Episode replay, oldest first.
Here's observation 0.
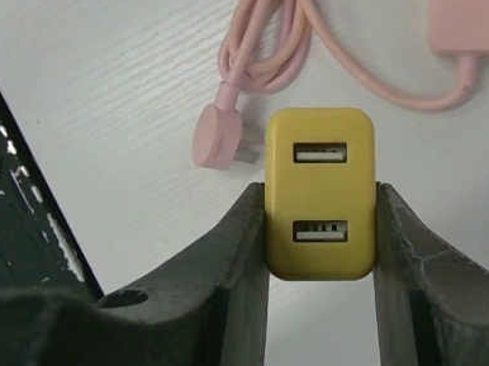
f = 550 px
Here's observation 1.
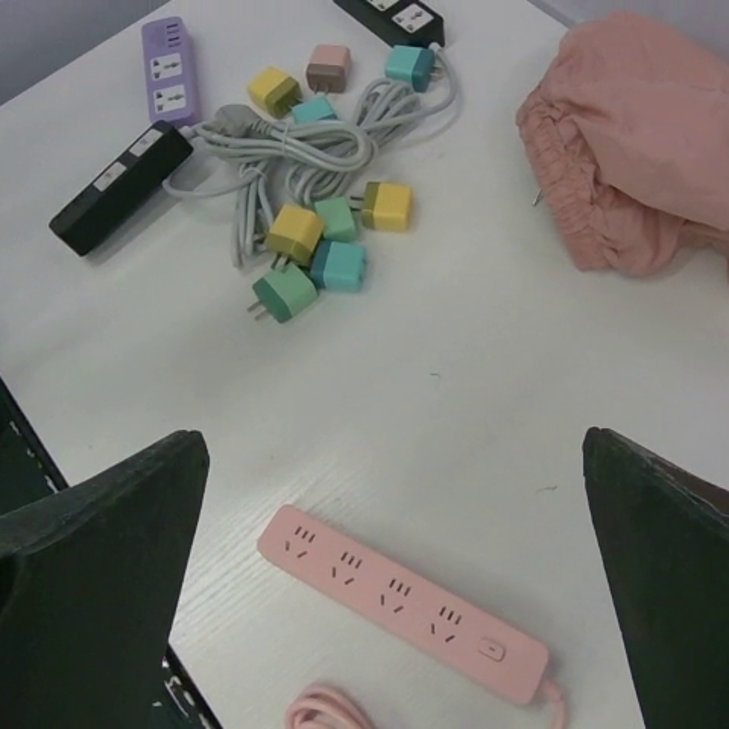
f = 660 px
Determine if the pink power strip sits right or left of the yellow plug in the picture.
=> Right
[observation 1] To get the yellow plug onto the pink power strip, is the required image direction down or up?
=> Down
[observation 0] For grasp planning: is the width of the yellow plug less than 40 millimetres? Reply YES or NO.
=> YES
